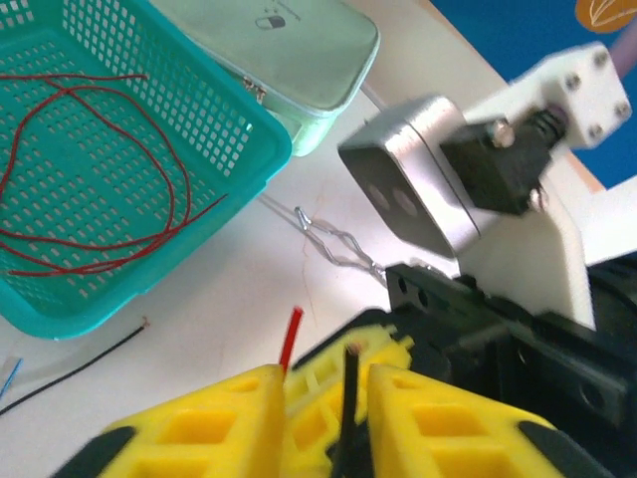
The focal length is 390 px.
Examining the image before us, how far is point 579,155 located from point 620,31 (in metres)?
0.15

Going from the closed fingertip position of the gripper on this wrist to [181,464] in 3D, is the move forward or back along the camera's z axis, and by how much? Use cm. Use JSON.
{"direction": "back", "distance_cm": 3.4}

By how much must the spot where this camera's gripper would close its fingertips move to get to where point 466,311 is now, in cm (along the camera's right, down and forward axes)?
(4.3, -1.3, 2.5)

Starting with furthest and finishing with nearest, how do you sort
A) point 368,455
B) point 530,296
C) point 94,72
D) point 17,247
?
point 94,72 → point 17,247 → point 530,296 → point 368,455

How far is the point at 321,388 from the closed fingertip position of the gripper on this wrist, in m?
0.03

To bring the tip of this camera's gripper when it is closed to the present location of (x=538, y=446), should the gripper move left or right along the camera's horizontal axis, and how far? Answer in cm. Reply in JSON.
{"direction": "right", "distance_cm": 3.1}

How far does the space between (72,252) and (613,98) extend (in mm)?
398

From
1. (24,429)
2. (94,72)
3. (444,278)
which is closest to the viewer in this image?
(444,278)

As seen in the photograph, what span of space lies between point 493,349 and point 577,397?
2.2 centimetres

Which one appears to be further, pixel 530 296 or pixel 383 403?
pixel 530 296

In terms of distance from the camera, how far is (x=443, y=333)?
0.368 feet

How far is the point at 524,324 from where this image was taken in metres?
0.11

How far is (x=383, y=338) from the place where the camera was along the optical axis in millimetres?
125

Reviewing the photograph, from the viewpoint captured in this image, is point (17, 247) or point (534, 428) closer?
point (534, 428)

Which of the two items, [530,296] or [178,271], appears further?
[178,271]

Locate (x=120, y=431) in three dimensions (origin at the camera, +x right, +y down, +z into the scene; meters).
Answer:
(-0.032, 0.032, 0.063)

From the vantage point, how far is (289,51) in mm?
455

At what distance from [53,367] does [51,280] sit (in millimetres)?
74

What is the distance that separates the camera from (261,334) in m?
0.39

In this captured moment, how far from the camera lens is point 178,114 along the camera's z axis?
0.42m

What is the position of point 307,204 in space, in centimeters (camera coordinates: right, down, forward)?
(-1.5, -4.1, 48.1)

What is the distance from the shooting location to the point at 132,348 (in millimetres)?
344

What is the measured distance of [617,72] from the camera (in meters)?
0.46

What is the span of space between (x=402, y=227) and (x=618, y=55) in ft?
1.65

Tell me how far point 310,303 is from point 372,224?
143 millimetres

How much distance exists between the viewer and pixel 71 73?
0.43 m

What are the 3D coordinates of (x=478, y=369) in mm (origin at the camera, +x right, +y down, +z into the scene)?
(44, 36, 107)
